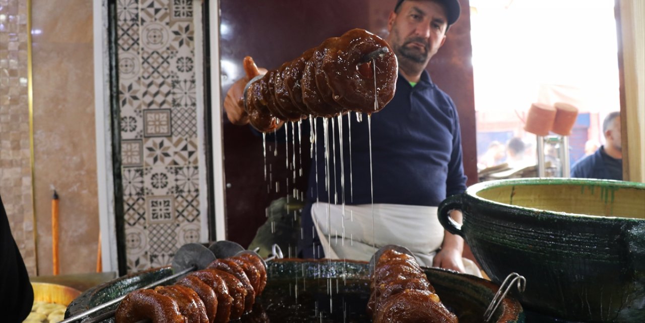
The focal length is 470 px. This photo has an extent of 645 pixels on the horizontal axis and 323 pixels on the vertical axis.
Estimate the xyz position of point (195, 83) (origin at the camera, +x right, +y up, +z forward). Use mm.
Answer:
(-691, 427, 2549)

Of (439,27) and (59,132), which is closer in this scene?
(439,27)

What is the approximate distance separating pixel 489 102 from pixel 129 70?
6.47 ft

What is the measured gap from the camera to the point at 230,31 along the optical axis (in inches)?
91.1

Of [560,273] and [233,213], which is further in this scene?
[233,213]

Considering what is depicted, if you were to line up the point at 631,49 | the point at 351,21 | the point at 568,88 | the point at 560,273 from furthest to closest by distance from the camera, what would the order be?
the point at 568,88 > the point at 351,21 > the point at 631,49 > the point at 560,273

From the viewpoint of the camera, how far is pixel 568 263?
86cm

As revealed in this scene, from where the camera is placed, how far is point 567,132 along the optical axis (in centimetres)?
243

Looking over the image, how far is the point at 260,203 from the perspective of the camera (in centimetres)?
238

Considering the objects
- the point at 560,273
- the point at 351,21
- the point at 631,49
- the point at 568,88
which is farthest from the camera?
the point at 568,88

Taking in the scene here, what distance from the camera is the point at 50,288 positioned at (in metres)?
1.84

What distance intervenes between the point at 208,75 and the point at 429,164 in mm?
1253

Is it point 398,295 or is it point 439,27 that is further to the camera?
point 439,27

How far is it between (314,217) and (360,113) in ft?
3.57

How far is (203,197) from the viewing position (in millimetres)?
2633

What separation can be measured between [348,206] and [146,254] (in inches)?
47.6

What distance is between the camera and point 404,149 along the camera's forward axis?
225 centimetres

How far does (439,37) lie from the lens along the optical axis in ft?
7.45

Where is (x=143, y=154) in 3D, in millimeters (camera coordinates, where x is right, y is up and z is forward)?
(-972, 37, 2543)

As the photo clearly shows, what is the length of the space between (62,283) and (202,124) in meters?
1.03

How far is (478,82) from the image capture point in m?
2.35

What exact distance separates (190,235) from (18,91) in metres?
1.90

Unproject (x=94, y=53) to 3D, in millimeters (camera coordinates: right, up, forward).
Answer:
(-1179, 559, 2416)
